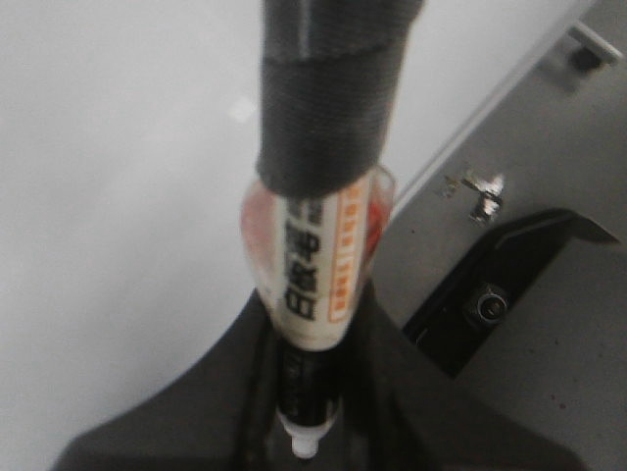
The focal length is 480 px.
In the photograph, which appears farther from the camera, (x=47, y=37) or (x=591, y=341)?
(x=591, y=341)

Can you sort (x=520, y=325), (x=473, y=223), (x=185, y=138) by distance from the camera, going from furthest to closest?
(x=473, y=223) > (x=520, y=325) > (x=185, y=138)

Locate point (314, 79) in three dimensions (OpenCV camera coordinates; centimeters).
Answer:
(0.0, -1.7, 6.0)

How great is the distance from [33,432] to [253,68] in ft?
0.760

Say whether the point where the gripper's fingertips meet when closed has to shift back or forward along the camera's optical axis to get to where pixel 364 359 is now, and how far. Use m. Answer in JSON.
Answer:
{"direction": "back", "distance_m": 0.034}

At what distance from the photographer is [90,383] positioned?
0.279 metres

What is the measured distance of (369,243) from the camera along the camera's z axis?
8.1 cm

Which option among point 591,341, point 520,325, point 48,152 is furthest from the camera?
point 520,325

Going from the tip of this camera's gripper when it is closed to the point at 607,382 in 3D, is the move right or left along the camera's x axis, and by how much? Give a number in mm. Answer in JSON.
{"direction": "right", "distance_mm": 347}

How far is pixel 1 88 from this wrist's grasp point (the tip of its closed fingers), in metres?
0.156

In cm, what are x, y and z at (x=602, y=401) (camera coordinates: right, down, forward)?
(33.5, 21.5, 56.5)

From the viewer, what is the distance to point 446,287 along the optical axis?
930 millimetres

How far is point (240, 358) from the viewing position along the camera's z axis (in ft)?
0.260

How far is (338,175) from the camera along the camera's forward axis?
0.223 ft

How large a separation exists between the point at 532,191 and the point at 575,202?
3.28 inches

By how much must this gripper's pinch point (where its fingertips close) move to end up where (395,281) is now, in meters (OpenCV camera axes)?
(0.161, 0.096, 0.836)

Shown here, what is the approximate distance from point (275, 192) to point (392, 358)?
3.4 centimetres

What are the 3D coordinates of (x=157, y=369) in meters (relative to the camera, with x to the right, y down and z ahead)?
(-0.099, 0.097, 0.307)

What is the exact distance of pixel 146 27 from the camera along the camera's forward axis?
20.4cm

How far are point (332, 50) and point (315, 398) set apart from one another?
0.229ft

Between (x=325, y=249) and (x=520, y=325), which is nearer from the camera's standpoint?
(x=325, y=249)

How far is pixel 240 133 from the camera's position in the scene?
264mm

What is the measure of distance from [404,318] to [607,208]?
0.451 meters

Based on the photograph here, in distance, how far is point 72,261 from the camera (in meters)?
0.237

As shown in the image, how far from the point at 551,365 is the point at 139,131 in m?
0.637

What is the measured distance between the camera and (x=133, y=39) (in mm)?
203
